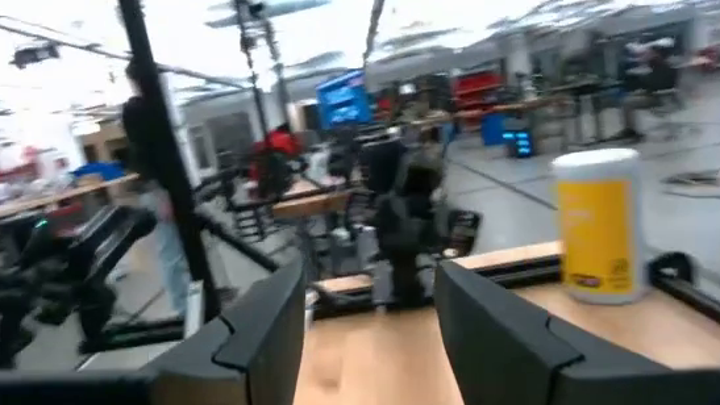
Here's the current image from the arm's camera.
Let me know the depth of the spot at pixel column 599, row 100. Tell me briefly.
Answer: 18.3 feet or so.
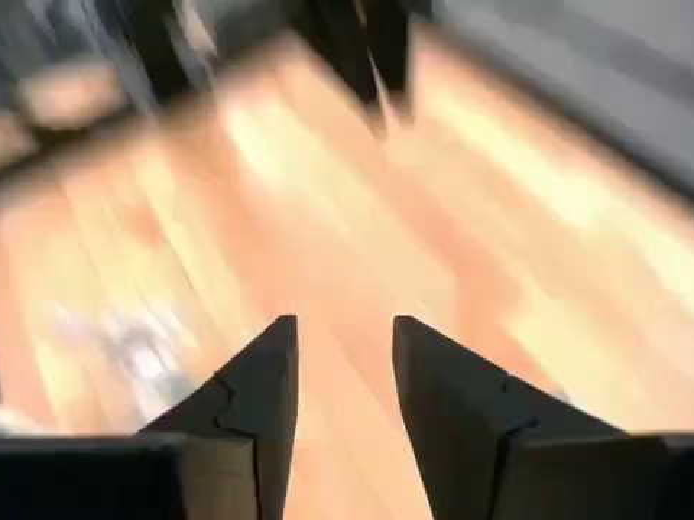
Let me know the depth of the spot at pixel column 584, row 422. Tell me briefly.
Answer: 0.2 feet or so.
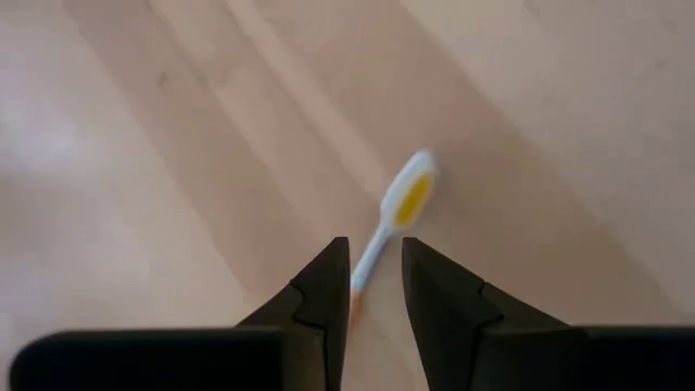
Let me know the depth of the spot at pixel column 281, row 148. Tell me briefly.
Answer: 0.5 feet or so.
